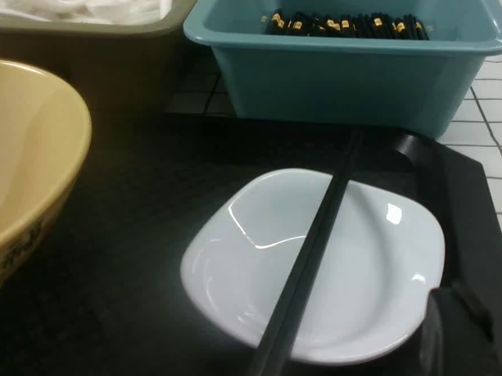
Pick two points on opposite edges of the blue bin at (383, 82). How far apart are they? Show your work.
Actual size ~ 18.5 cm
Opposite edges: (216, 57), (484, 57)
Size in pixels = 484 - 216 = 268 px
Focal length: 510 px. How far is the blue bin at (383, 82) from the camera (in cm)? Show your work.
Depth = focal length * actual size / size in pixels = 510 * 18.5 / 268 = 35.2 cm
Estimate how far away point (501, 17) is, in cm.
37.7
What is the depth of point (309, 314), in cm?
27.8
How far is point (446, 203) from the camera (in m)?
0.319
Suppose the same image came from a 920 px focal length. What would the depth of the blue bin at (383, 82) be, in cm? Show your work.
Depth = focal length * actual size / size in pixels = 920 * 18.5 / 268 = 63.5 cm
